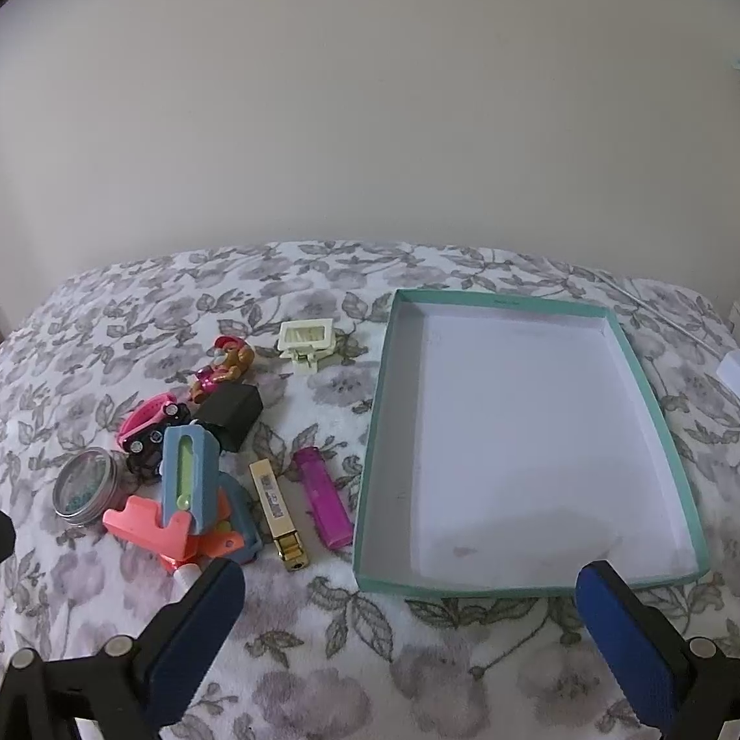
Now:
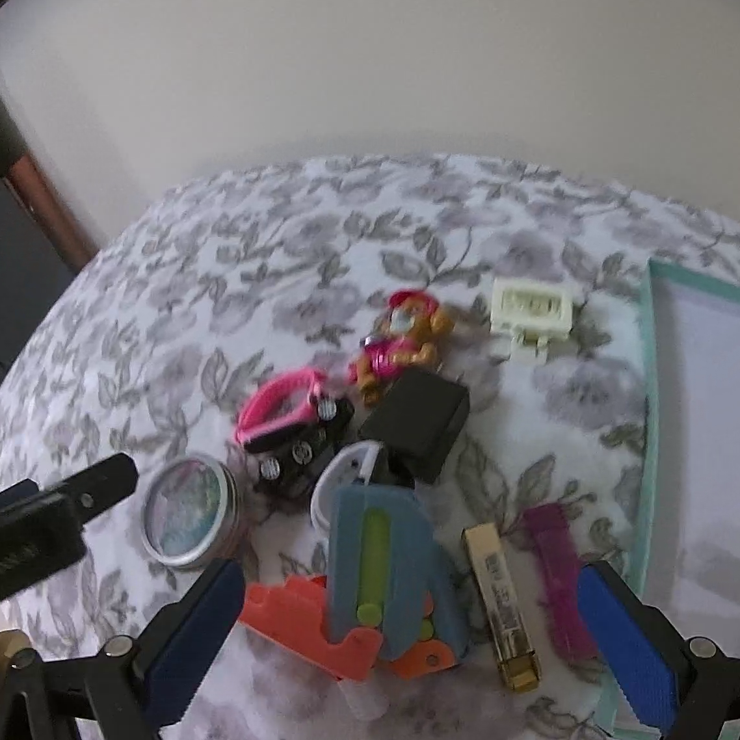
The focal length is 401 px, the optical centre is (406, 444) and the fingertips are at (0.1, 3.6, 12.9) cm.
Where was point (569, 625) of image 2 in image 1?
[325, 519]
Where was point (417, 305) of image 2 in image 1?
[231, 346]
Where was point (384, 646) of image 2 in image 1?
[192, 524]
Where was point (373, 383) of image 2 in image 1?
[201, 395]
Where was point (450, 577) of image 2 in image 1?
[247, 502]
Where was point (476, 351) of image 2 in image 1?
[272, 373]
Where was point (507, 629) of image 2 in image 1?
[276, 517]
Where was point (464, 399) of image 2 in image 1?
[255, 394]
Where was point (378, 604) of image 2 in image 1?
[187, 495]
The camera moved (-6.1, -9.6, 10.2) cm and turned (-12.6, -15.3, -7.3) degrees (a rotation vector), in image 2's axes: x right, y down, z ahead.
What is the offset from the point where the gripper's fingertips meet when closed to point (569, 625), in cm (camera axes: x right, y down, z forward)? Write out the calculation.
Match in image 1: (325, 519)
Lens distortion: too large to triangulate
Depth by eye ≈ 16.1 cm
Right of the camera ≈ 7.5 cm
Down from the camera ≈ 8.4 cm
From the fingertips = (right, down, depth) - fingertips = (7.5, 8.4, 16.1) - (0.1, 3.6, 12.9) = (7.4, 4.8, 3.2) cm
Between the fingers? no
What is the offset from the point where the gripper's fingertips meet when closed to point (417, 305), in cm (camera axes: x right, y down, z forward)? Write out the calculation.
Match in image 1: (231, 346)
Lens distortion: too large to triangulate
Depth by eye ≈ 23.7 cm
Right of the camera ≈ 0.7 cm
Down from the camera ≈ -8.5 cm
From the fingertips = (right, down, depth) - fingertips = (0.7, -8.5, 23.7) - (0.1, 3.6, 12.9) = (0.6, -12.1, 10.8) cm
Between the fingers? no
